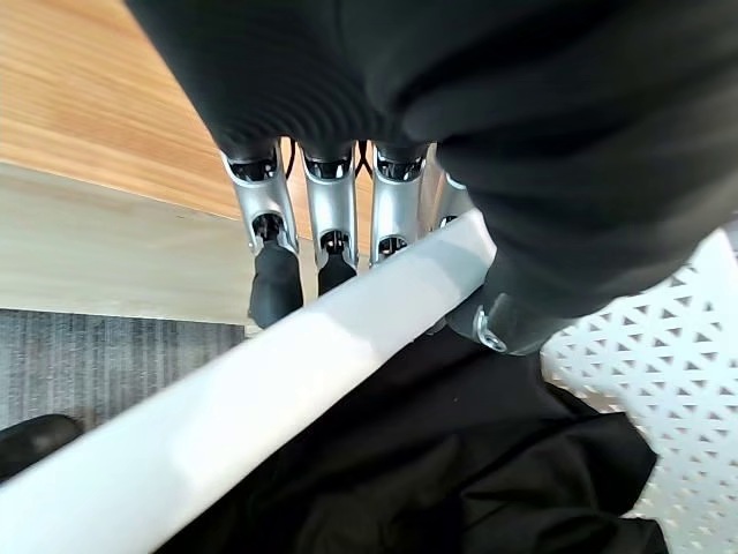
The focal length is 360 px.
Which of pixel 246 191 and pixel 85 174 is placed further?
pixel 85 174

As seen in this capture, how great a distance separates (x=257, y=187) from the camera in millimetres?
118

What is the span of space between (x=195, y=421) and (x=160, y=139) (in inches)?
6.91

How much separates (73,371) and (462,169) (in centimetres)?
63.7

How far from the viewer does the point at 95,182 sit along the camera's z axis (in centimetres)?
18.5

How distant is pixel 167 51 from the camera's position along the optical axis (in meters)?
0.061

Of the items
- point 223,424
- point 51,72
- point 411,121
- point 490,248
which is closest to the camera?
point 411,121

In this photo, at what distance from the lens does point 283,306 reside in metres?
0.118

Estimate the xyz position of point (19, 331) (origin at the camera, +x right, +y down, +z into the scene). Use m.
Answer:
(-0.477, 0.046, 0.478)

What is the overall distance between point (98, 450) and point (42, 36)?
0.655 feet

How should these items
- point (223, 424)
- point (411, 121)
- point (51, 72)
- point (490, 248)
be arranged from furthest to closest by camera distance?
1. point (51, 72)
2. point (490, 248)
3. point (223, 424)
4. point (411, 121)

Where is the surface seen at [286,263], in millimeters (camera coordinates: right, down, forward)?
(-32, -12, 126)

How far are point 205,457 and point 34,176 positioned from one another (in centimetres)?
18.8

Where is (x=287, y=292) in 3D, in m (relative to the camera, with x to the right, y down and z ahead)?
(-0.030, -0.002, 0.121)

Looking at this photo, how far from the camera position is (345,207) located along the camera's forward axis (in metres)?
0.143

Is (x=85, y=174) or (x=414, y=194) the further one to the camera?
(x=85, y=174)

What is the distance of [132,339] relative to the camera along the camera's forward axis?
55.4cm

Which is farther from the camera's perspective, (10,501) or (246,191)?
(246,191)

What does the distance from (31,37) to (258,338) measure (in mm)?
193

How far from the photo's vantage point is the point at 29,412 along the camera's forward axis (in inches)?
18.42

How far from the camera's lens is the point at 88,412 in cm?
50.4

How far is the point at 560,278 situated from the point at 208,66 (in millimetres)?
74

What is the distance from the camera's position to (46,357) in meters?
0.491
